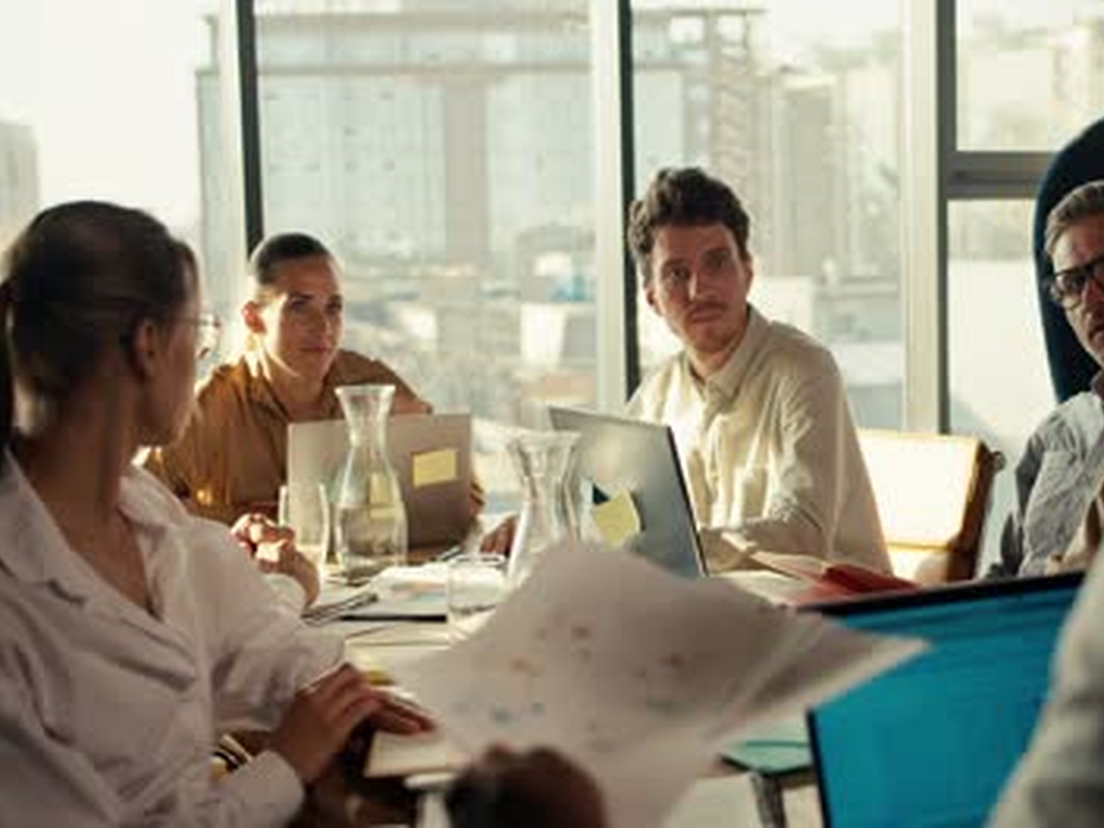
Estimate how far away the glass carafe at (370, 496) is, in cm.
257.2
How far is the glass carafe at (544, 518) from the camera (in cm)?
210.5
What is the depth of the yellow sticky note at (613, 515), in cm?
230.5
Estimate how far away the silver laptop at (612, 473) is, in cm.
228.5
